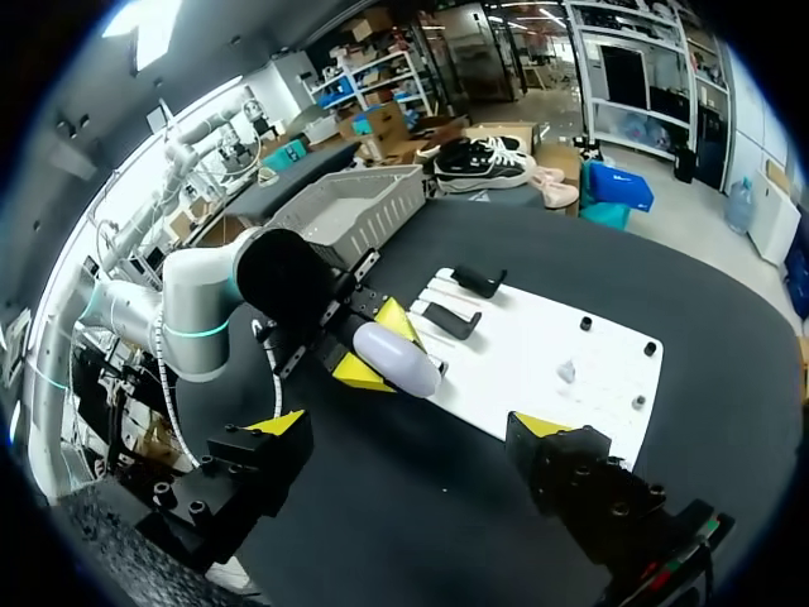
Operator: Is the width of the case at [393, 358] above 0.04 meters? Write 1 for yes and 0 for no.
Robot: 0
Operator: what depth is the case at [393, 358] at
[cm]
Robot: 13.5 centimeters
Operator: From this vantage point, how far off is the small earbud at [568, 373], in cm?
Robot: 18.9 centimeters
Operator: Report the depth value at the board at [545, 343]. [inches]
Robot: 9.6 inches
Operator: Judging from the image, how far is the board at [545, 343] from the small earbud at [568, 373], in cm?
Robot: 5.9 centimeters
